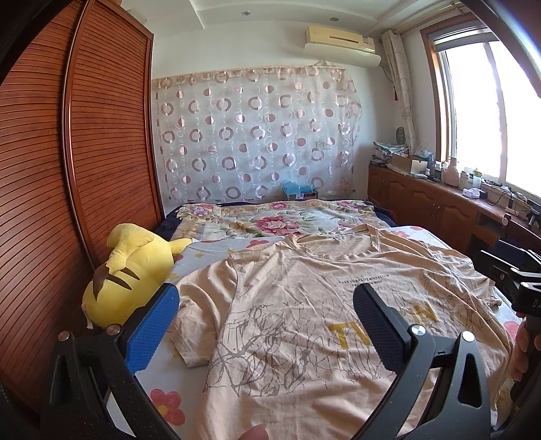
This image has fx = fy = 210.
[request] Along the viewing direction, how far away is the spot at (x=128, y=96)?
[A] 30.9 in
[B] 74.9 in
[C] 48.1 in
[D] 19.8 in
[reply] A
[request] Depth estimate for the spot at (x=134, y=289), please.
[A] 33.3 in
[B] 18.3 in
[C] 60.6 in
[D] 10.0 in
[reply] B
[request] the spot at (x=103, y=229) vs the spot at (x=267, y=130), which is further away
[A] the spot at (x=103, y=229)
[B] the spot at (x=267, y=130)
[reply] B
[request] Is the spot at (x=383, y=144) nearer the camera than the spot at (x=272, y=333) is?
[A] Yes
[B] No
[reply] B
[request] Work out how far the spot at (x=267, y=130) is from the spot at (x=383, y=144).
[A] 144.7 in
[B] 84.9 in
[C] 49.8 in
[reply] C
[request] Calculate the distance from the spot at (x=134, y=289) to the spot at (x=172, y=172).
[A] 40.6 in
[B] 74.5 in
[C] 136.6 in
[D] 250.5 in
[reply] B
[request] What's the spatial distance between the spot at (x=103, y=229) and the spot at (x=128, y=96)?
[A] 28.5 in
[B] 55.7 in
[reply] A
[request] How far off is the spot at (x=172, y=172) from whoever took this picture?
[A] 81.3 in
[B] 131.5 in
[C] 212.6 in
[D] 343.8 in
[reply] A
